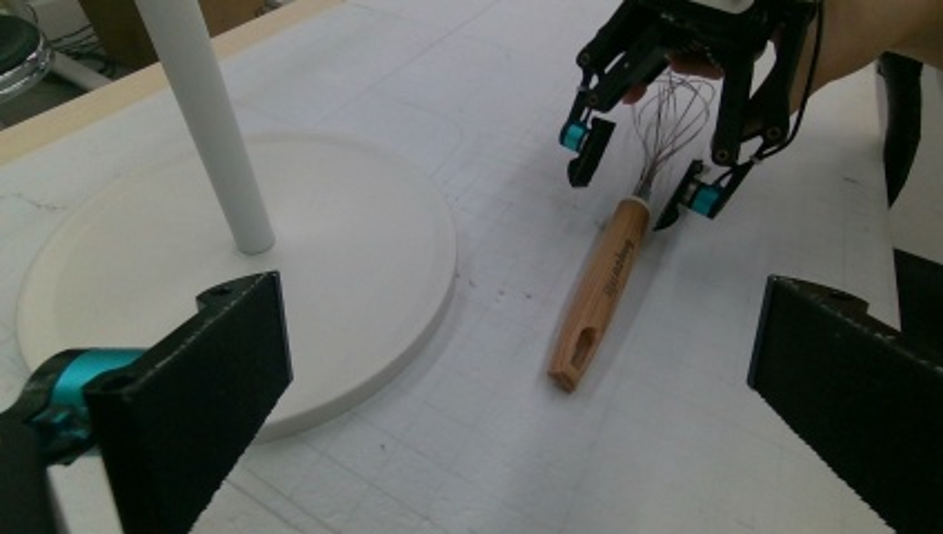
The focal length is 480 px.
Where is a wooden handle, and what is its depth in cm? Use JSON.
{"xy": [608, 272], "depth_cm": 24.2}
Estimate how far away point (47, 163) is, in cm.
30.1
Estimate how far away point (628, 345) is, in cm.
23.8
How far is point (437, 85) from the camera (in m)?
0.396
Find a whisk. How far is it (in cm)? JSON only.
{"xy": [672, 114], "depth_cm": 39.1}
